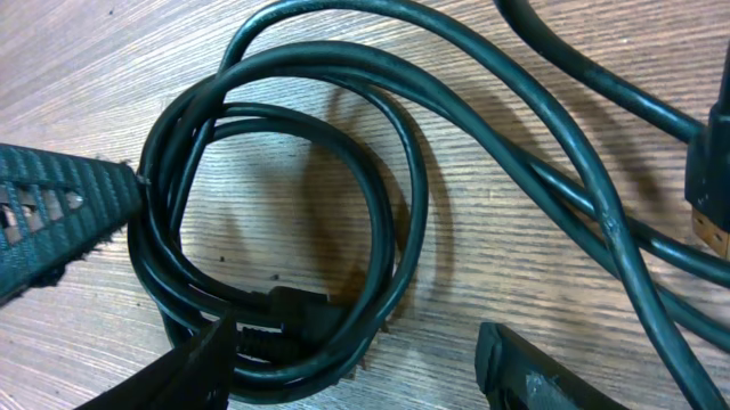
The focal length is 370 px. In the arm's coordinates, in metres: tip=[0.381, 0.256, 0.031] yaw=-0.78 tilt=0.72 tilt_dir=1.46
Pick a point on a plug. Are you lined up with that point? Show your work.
Plug: pixel (708, 152)
Going straight down, the gripper lands at: (417, 314)
Gap right in the image ~ 0.077 m
Gap up in the image ~ 0.045 m
Image right, in the arm's axes = (cos(yaw), sin(yaw)) = (cos(-0.78), sin(-0.78)) = (0.711, -0.703)
Image up, in the arm's axes = (-sin(yaw), cos(yaw)) = (0.703, 0.711)
Move = gap right * image right + gap up * image up = 0.077 * (0.711, -0.703) + 0.045 * (0.703, 0.711) = (0.086, -0.022) m
New position = tip + move = (0.381, 0.256) + (0.086, -0.022) = (0.467, 0.234) m
Distance to move = sqrt(0.086**2 + (-0.022)**2) = 0.089 m
Lined up (within 0.02 m)? 0.089 >= 0.02, so no
